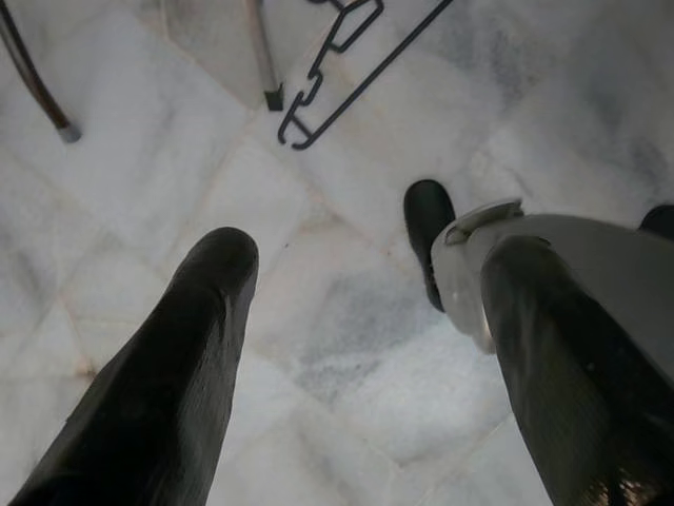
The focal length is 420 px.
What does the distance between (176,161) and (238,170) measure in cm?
9.5

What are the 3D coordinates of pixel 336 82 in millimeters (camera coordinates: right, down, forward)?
(0, -235, 573)

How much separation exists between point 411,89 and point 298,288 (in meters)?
0.322

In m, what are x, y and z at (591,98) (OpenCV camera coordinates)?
(0.338, -0.208, 0.554)

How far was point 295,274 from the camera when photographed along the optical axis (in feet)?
2.054

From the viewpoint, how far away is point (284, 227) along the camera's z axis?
0.617 meters

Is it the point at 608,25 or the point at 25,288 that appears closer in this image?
the point at 608,25

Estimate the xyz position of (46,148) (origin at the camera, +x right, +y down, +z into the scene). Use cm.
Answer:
(-43.8, -16.3, 63.4)

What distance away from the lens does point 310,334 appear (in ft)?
2.086

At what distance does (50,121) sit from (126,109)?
0.404 feet

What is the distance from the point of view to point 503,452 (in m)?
0.628

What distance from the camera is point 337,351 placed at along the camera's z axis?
0.635m

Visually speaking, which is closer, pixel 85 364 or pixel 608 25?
pixel 608 25

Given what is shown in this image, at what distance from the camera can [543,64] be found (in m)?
0.555

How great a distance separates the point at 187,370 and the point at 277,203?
562mm

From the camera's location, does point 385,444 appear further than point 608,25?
Yes

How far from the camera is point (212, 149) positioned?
1.996ft

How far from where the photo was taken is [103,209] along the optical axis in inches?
25.23

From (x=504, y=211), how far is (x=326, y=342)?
0.353 metres

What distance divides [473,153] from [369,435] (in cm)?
44.5

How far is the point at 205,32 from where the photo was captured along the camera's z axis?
0.583 meters
